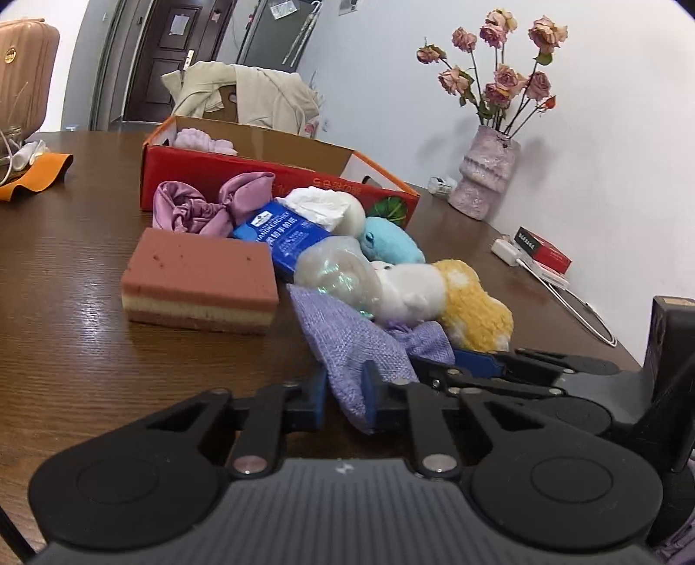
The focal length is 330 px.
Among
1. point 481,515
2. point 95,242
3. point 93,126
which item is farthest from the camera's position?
point 93,126

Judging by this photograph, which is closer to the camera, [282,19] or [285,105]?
[285,105]

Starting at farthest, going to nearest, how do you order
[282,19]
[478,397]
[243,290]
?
[282,19] → [243,290] → [478,397]

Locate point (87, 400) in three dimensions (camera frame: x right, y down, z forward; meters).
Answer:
(-0.134, 0.057, 0.121)

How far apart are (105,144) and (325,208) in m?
0.462

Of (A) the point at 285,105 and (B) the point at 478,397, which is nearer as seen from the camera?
(B) the point at 478,397

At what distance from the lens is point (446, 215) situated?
69.1 centimetres

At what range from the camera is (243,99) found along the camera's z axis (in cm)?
96.8

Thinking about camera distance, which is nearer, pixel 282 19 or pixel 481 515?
pixel 481 515

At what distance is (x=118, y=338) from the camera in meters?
0.160

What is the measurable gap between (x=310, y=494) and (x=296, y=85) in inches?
49.33

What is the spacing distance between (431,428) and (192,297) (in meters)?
0.154

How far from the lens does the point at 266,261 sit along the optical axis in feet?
0.739

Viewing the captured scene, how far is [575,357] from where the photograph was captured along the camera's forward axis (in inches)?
7.47

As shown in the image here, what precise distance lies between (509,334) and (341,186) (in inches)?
9.05

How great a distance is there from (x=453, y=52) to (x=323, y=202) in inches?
42.55

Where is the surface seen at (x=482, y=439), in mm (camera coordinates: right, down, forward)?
(33, 36, 68)

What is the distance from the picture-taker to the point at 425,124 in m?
1.064

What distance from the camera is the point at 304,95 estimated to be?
3.394 feet

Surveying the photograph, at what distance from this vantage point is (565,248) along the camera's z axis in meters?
0.633

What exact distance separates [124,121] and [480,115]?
14.979ft

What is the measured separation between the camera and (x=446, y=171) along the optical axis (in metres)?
0.982

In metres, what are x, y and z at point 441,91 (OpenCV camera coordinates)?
(0.345, -0.718, 0.980)
